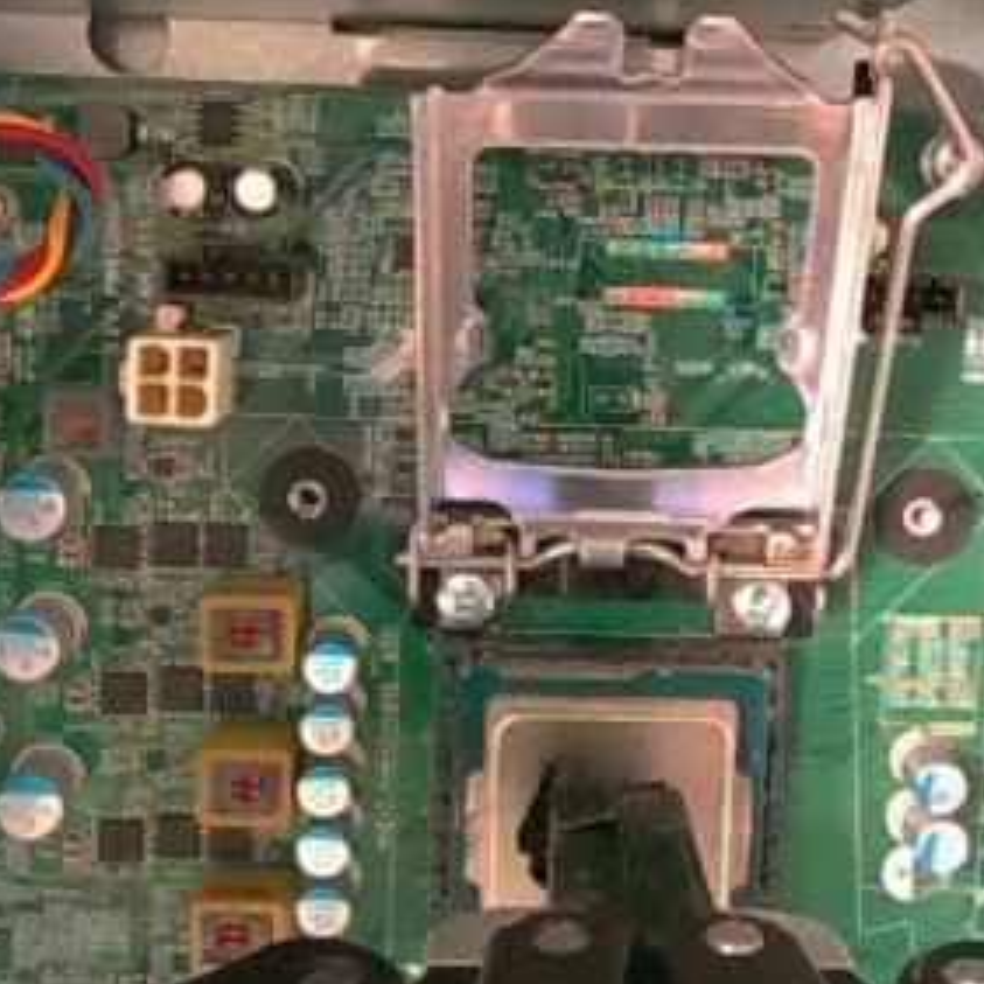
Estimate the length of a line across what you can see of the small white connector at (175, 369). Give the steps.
Real size ≈ 1.3 cm
Endpoints: (120, 369), (232, 369)
Size in pixels = 232 - 120 = 112 px
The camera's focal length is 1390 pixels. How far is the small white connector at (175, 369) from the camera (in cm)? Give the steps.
Distance from the camera = focal length * real size / size in pixels = 1390 * 1.3 / 112 = 16.1 cm
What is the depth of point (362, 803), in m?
0.172
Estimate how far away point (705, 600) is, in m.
0.170
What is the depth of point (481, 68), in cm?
17.4
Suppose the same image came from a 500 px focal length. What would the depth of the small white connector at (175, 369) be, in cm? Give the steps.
Distance from the camera = focal length * real size / size in pixels = 500 * 1.3 / 112 = 5.8 cm
